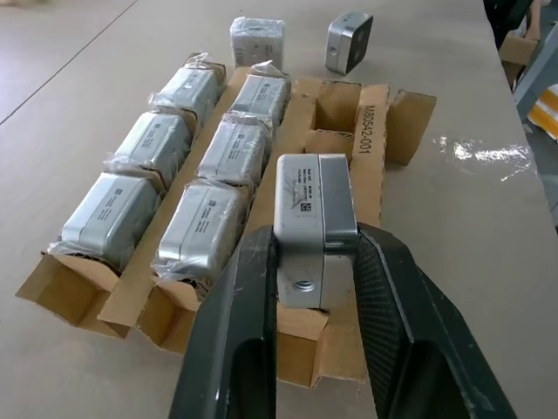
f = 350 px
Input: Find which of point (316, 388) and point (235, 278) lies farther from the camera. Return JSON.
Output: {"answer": "point (316, 388)"}
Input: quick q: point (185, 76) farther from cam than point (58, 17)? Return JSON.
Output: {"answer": false}
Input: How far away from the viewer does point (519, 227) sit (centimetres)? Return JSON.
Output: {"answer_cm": 19.9}
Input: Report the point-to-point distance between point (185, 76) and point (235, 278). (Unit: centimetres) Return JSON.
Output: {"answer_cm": 17.2}
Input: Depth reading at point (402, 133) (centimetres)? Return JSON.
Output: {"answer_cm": 21.4}
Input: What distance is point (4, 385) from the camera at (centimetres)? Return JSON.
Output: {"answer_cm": 14.3}
